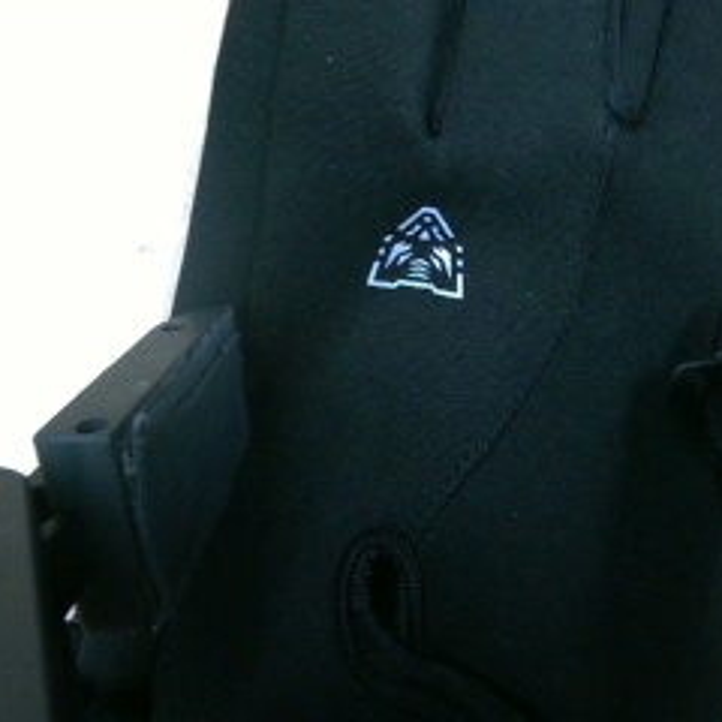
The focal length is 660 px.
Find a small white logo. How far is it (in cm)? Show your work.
Position in the image: (416, 263)
Endpoints: (381, 245), (462, 255)
Apparent size = sqrt((462 - 381)^2 + (255 - 245)^2) = 82 px
Actual size: about 1.2 cm
Distance = focal length * actual size / apparent size = 660 * 1.2 / 82 = 9.7 cm
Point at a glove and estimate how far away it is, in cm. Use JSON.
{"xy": [515, 178], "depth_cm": 9.4}
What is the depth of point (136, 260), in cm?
11.1
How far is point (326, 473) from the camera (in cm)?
9.3
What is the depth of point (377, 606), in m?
0.093
